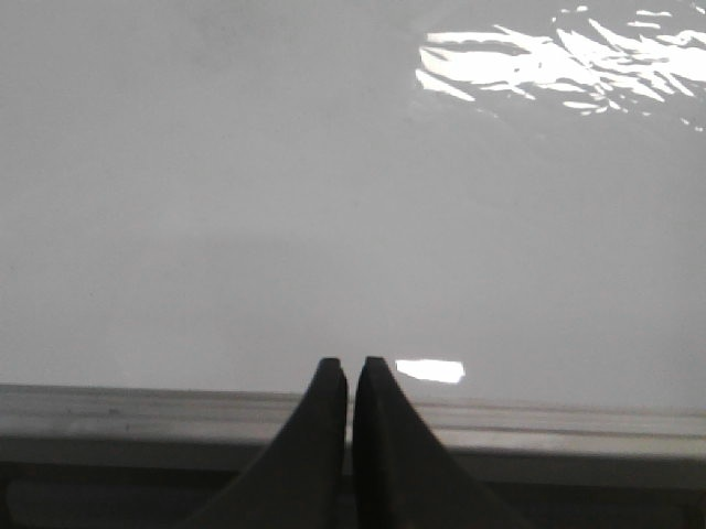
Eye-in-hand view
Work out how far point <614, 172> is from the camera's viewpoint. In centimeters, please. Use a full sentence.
The z-distance from the camera to point <614, 172> is 23.0 cm.
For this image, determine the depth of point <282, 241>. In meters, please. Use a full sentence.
The range from the camera to point <282, 241> is 0.232 m.
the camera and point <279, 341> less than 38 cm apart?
yes
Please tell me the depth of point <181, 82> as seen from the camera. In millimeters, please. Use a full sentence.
Point <181, 82> has a depth from the camera of 242 mm.
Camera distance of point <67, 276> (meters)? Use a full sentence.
Seen from the camera, point <67, 276> lies at a depth of 0.233 m.
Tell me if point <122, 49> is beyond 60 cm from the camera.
no
